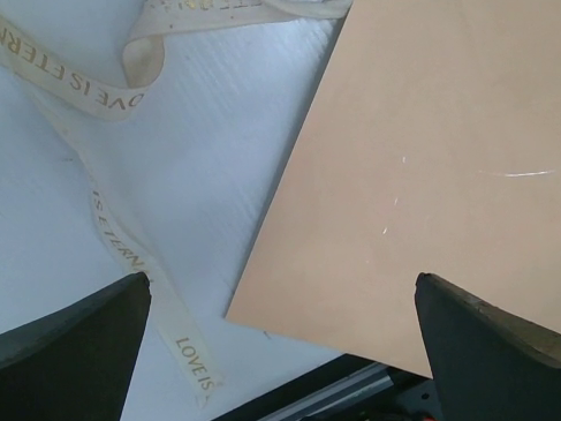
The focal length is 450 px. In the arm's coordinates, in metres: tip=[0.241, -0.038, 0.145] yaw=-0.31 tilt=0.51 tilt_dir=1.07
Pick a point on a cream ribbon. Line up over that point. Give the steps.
Cream ribbon: at (180, 5)
Spot straight below the gripper: (263, 176)
Error right in the picture ≈ -0.038 m
Error up in the picture ≈ 0.091 m
Picture right, in the arm's axes = (cos(yaw), sin(yaw)) = (cos(-0.31), sin(-0.31)) = (0.952, -0.305)
Picture up, in the arm's axes = (-sin(yaw), cos(yaw)) = (0.305, 0.952)
Move = error right × picture right + error up × picture up = -0.038 × (0.952, -0.305) + 0.091 × (0.305, 0.952) = (-0.008, 0.098) m
Goal = tip + move = (0.241, -0.038) + (-0.008, 0.098) = (0.233, 0.060) m
Length of the move = √((-0.008)² + 0.098²) = 0.098 m
Lined up already (within 0.02 m)? 0.098 ≥ 0.02, so no
